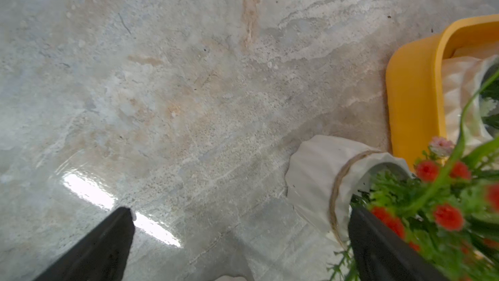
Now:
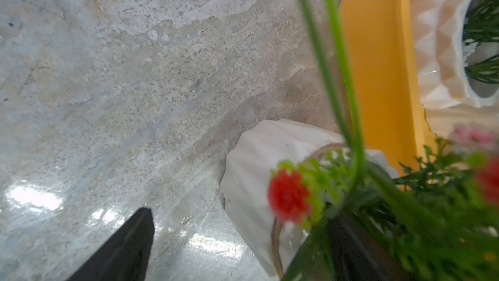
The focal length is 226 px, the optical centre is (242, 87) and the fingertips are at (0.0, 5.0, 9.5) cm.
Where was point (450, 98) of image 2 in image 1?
[471, 137]
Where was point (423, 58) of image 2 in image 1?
[450, 105]
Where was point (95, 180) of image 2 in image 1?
[227, 147]
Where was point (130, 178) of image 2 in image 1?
[244, 150]
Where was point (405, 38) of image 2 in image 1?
[437, 90]
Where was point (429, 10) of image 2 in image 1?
[457, 73]
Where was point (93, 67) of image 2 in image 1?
[237, 78]
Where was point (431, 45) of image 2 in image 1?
[457, 97]
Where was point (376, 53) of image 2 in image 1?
[415, 97]
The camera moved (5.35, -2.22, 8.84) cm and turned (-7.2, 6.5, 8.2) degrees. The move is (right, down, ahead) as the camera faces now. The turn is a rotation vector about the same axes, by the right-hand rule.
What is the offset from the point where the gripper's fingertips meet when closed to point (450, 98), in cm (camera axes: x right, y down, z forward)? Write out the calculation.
In image 1: (471, 137)
Lens distortion: small
Without the rotation = (471, 137) rotated by (7.2, -6.5, -8.2) degrees = (425, 77)
Shift in x = 425 - 450 = -25 px
Pixels from centre = 425 - 242 = 183 px
Depth = (focal length * move right - pixels from centre * move ahead) / shift = (226 * 5.35 - 183 * 8.84) / (-25) = (1209.1 - 1617.72) / (-25) = -408.62 / (-25) = 16.3 cm
Right of the camera = (x - centre x) * depth / focal length = (450 - 242) * 16.3 / 226 = 15.0 cm
Down from the camera = (y - centre y) * depth / focal length = (98 - 87) * 16.3 / 226 = 0.8 cm
From the fingertips = (right, down, depth) - fingertips = (15.0, 0.8, 16.3) - (0.0, 5.0, 9.5) = (15.0, -4.2, 6.8) cm
Between the fingers? no
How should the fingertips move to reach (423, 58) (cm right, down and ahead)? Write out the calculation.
In image 1: (450, 105)
Lens distortion: small, but non-square pixels can throw off triangulation
Depth by eye: about 15.7 cm
Right of the camera = (x - centre x) * depth / focal length = (423 - 242) * 15.7 / 226 = 12.6 cm
Down from the camera = (y - centre y) * depth / focal length = (58 - 87) * 15.7 / 226 = -2.0 cm
From the fingertips = (right, down, depth) - fingertips = (12.6, -2.0, 15.7) - (0.0, 5.0, 9.5) = (12.6, -7.0, 6.2) cm
Between the fingers? no
